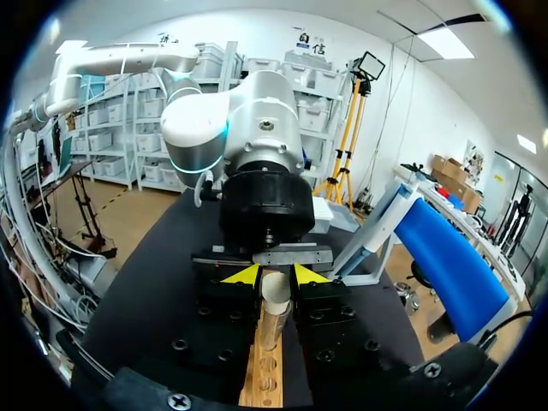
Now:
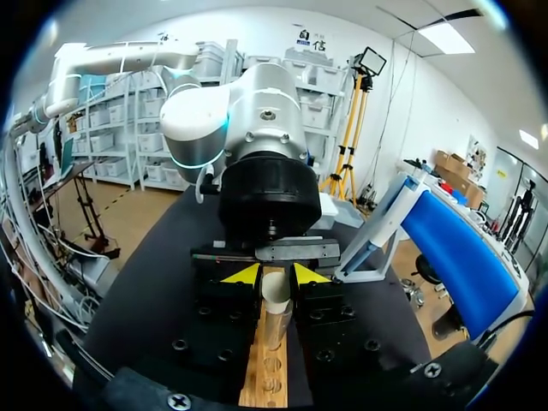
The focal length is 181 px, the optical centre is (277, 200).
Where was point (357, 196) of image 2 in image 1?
[354, 200]
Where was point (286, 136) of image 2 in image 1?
[283, 146]
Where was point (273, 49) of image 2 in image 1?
[273, 51]
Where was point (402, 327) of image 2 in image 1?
[395, 330]
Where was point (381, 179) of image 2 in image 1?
[378, 183]
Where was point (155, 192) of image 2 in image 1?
[153, 192]
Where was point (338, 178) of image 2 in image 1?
[335, 182]
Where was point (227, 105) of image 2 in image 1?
[227, 113]
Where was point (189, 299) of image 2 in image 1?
[187, 300]
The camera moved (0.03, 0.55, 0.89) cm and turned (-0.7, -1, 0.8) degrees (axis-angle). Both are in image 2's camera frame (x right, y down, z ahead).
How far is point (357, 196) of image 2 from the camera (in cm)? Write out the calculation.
Match in image 1: (354, 200)
Lens distortion: too large to triangulate
Depth ≈ 257.0 cm
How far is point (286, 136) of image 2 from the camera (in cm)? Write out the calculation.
Match in image 1: (283, 146)
Lens distortion: small
With the camera's turn undone = (283, 146) rotated by (0.7, 1, -0.8) degrees = (285, 143)
Parallax in y = 143 - 136 = 7 px, too small to triangulate
Depth ≈ 16.8 cm
